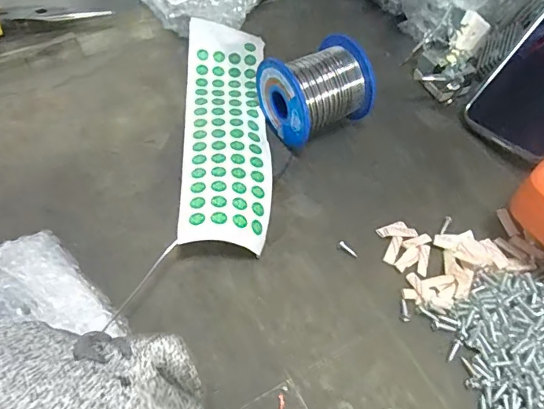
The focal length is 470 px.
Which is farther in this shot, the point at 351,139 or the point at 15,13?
the point at 15,13

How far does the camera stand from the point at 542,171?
0.26 m

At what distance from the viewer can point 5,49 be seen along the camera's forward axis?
39.3 cm

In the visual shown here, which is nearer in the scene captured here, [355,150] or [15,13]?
[355,150]

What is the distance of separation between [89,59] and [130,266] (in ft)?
0.66

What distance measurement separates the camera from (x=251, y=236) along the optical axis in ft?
0.94

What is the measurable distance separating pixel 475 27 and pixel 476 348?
0.25 meters

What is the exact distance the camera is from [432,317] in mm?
274

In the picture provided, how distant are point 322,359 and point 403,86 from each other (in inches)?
9.47

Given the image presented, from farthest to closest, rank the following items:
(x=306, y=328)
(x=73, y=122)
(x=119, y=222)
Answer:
(x=73, y=122) → (x=119, y=222) → (x=306, y=328)

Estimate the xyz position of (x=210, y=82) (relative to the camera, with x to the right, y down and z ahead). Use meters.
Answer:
(-0.050, -0.098, 0.375)

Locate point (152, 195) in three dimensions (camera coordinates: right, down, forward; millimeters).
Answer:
(-81, -6, 315)

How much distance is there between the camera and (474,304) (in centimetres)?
27.7

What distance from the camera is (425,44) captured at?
15.33 inches

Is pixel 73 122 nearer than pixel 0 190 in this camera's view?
No

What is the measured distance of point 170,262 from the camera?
29.1cm

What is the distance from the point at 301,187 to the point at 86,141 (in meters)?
0.16

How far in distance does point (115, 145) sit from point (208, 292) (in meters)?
0.14

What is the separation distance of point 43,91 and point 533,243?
1.234ft

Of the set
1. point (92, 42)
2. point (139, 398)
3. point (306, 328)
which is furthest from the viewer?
point (92, 42)

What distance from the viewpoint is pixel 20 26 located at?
0.40m

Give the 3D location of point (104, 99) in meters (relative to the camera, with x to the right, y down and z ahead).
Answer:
(-0.131, -0.082, 0.367)

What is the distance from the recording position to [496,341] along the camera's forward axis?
0.861ft
